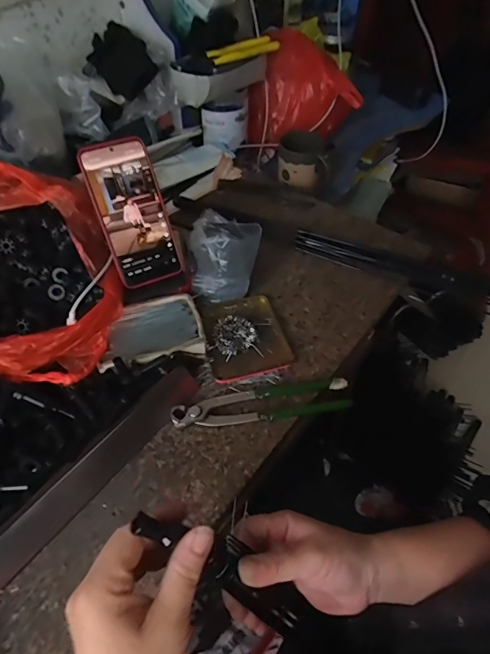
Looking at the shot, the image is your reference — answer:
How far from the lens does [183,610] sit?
23.9 centimetres

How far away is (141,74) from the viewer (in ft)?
2.293

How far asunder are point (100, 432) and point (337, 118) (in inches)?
31.49

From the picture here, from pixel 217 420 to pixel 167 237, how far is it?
0.747ft

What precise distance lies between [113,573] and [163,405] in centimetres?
24.3

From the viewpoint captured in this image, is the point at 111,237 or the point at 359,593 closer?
the point at 359,593

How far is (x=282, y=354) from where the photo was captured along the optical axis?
0.528 meters

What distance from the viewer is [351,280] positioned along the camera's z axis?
0.619 m

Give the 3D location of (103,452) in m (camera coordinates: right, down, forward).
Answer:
(-0.145, 0.128, 0.436)

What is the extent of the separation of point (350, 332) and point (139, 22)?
0.660 metres

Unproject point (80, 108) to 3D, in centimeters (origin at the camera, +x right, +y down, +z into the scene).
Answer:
(-25.3, -33.5, 65.3)

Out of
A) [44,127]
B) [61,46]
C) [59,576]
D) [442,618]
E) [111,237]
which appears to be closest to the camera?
[442,618]

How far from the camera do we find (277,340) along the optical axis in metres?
0.544

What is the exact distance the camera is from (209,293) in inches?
22.46

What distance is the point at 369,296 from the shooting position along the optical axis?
1.949ft

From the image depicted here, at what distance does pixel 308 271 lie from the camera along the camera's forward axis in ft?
2.045

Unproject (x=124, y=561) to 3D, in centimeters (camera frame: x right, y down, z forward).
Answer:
(-7.0, 13.6, 24.7)

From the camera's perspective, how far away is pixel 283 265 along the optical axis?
62.7 centimetres

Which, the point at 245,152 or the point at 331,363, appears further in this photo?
the point at 245,152

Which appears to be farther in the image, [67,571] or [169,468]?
[169,468]

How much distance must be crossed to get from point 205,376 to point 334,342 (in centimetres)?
17.0

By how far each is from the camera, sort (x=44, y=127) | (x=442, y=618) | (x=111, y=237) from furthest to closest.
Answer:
(x=44, y=127)
(x=111, y=237)
(x=442, y=618)

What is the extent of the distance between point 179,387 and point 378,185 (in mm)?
808
